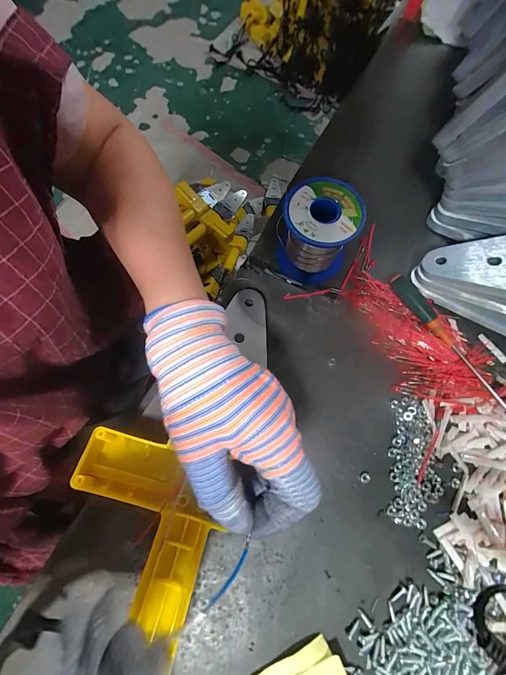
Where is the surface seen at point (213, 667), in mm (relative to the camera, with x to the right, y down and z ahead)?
(-27, 227, 205)

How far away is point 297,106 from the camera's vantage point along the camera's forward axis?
1561mm

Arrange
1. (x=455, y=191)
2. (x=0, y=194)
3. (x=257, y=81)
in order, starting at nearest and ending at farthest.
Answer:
(x=0, y=194), (x=455, y=191), (x=257, y=81)

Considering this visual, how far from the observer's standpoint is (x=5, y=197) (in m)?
0.16

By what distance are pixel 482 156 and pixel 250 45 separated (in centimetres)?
194.8

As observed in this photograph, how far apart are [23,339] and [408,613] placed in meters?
0.31

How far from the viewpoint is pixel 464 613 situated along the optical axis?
20.8 cm

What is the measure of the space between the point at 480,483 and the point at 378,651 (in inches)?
5.57

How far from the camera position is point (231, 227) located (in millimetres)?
991

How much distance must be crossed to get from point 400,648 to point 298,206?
13.01 inches

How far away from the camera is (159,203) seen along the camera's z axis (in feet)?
0.73

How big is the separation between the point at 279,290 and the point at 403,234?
15.8 cm

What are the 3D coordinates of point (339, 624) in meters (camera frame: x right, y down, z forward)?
(0.062, 0.205, 0.213)

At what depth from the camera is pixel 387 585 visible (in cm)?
22.0

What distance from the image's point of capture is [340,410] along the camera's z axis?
0.26 m

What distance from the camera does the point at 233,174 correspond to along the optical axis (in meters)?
1.35

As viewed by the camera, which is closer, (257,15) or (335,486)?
(335,486)

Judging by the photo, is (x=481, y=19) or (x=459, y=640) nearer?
(x=459, y=640)

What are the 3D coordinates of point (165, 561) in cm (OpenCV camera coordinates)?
(-5.8, 14.9, 19.8)

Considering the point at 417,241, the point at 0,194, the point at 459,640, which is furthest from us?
the point at 417,241

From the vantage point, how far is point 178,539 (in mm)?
207

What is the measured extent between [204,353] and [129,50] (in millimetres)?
2272
